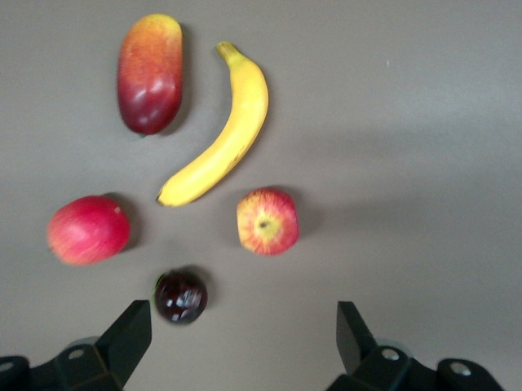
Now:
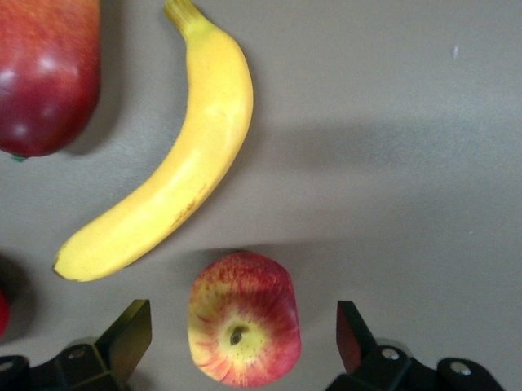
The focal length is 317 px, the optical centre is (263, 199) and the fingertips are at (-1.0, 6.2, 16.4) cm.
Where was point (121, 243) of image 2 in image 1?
[197, 181]
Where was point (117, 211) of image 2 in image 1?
[195, 163]
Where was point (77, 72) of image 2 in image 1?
[174, 88]
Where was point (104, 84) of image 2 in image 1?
[183, 93]
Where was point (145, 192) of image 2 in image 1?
[211, 151]
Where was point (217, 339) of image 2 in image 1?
[253, 225]
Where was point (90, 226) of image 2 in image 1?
[180, 172]
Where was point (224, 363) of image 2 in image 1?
[257, 239]
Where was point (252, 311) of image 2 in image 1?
[271, 209]
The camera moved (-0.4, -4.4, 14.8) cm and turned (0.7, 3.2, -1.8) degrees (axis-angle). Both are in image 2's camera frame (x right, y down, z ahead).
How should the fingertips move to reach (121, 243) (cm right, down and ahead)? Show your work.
Match in image 1: (197, 181)
Lens distortion: small
Without the rotation = (197, 181) rotated by (-0.7, -3.2, 1.8) degrees = (179, 182)
Parallax in y = 182 - 243 = -61 px
Pixels from centre = 182 - 199 = -17 px
Depth = (focal length * move down - pixels from centre * move ahead) / parallax = (317 * (-4.4) - (-17) * 14.8) / (-61) = (-1394.8 - (-251.6)) / (-61) = -1143.2 / (-61) = 18.7 cm
Right of the camera: about -8.5 cm
Down from the camera: about 2.7 cm
Offset = (right, down, depth) - fingertips = (-8.5, 2.7, 18.7) - (-1.0, 6.2, 16.4) = (-7.5, -3.5, 2.3) cm
Is that point where the fingertips would close? no
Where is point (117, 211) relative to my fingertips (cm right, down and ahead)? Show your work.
Match in image 1: (195, 163)
Lens distortion: small
Without the rotation = (195, 163) rotated by (-0.7, -3.2, 1.8) degrees = (177, 164)
Parallax in x = 177 - 117 = 60 px
Pixels from centre = 177 - 263 = -86 px
Depth = (focal length * move right - pixels from centre * move ahead) / parallax = (317 * (-0.4) - (-86) * 14.8) / 60 = (-126.8 - (-1272.8)) / 60 = 1146 / 60 = 19.1 cm
Right of the camera = (x - centre x) * depth / focal length = (117 - 263) * 19.1 / 317 = -8.8 cm
Down from the camera = (y - centre y) * depth / focal length = (211 - 199) * 19.1 / 317 = 0.7 cm
Offset = (right, down, depth) - fingertips = (-8.8, 0.7, 19.1) - (-1.0, 6.2, 16.4) = (-7.8, -5.5, 2.7) cm
Is that point where the fingertips would close? no
